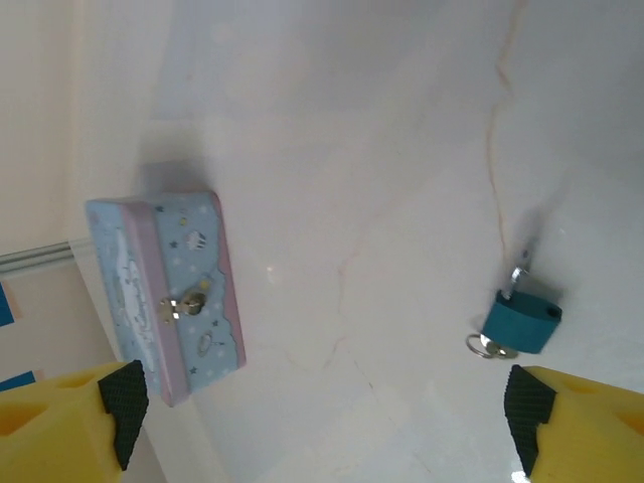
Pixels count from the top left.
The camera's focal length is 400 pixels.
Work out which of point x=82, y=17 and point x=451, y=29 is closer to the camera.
point x=451, y=29
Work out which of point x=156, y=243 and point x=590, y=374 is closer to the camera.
point x=590, y=374
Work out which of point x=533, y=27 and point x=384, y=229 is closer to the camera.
point x=533, y=27
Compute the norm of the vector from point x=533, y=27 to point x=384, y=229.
111 mm
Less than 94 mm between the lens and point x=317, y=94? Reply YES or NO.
NO
